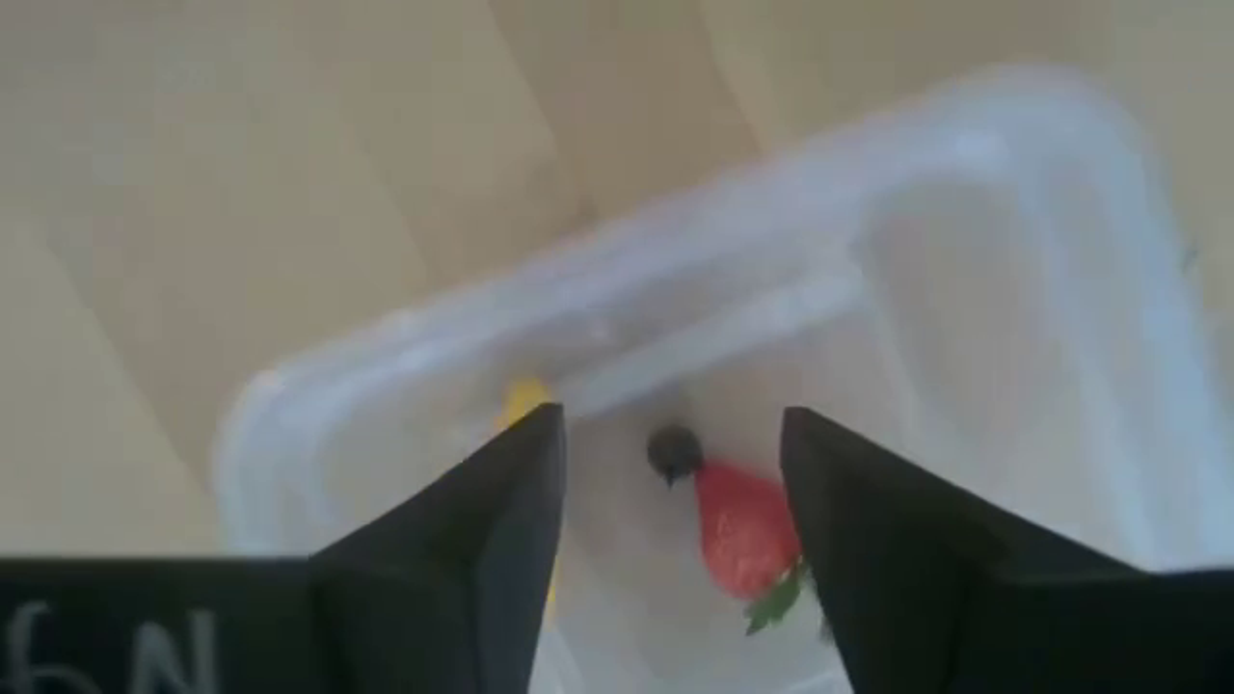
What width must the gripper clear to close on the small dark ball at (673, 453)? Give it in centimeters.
Close to 1.5 cm.

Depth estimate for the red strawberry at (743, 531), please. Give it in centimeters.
16.8 cm, roughly.

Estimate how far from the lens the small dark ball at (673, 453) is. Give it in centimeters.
17.7 cm.

